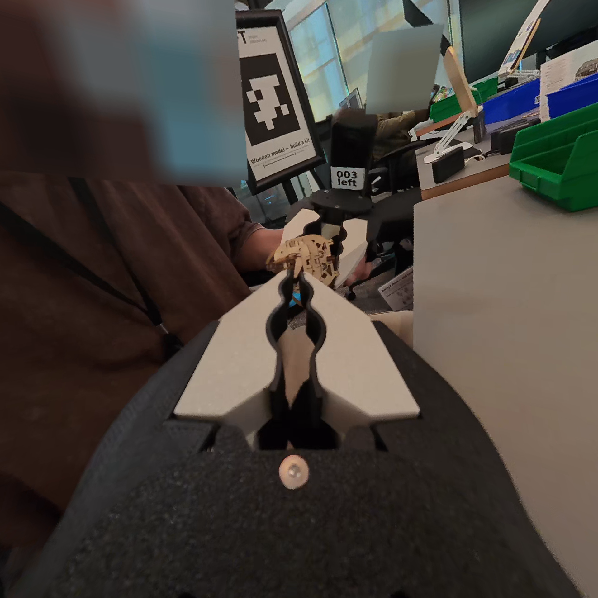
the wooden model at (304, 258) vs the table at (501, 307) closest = wooden model
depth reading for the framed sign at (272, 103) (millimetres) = 563
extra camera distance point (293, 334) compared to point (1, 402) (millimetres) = 256
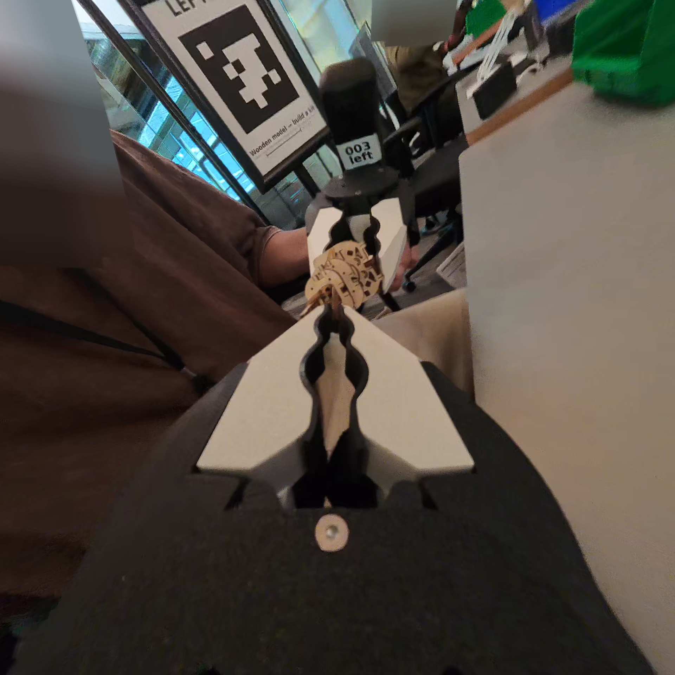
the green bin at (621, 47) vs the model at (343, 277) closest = model
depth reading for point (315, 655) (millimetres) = 38
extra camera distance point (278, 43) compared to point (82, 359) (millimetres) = 285
